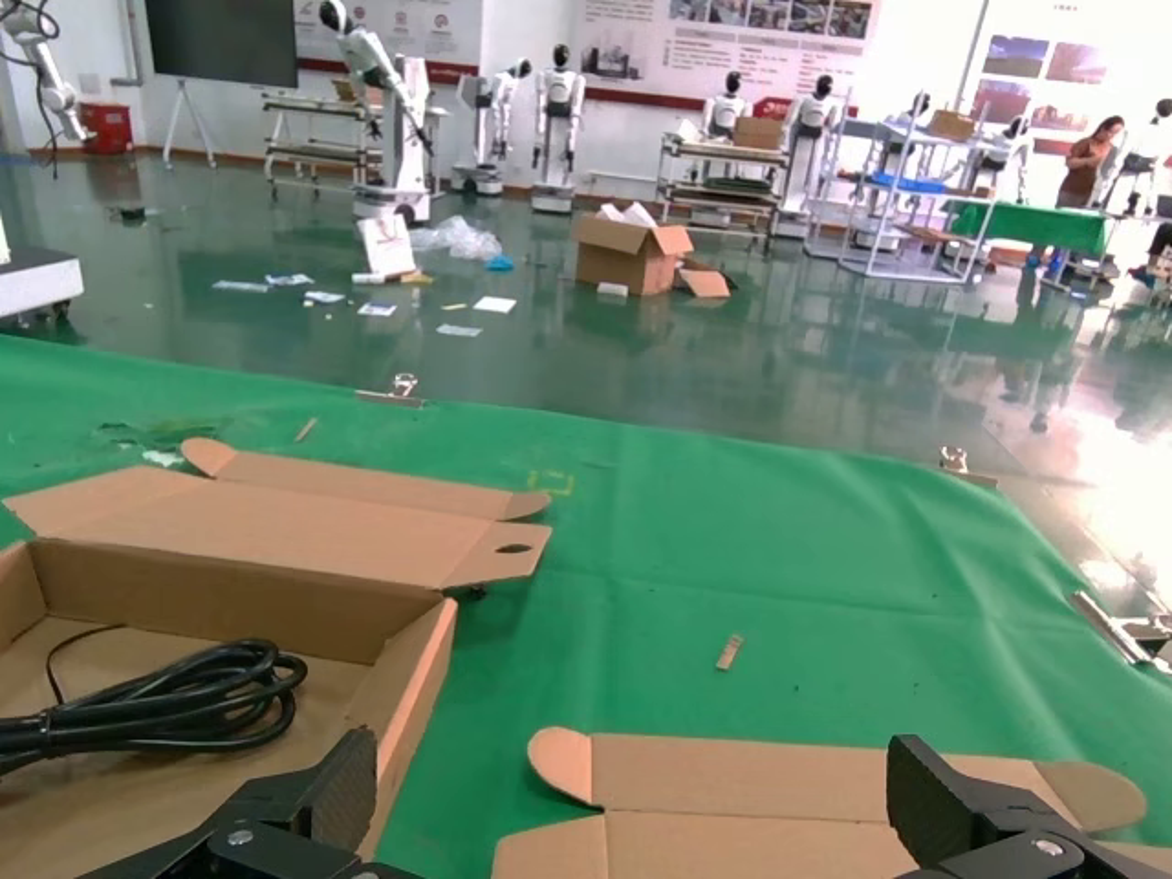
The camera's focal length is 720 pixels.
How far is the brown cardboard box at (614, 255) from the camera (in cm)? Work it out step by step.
Actual span ≈ 57.1 cm
Edges: (580, 251), (676, 263)
Apparent span = √((676 − 580)² + (263 − 251)²) = 97 px
Depth = focal length × actual span / apparent span = 720 × 57.1 / 97 = 423.8 cm
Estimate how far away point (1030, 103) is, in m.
5.03
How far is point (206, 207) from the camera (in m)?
4.98
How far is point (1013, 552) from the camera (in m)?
0.58
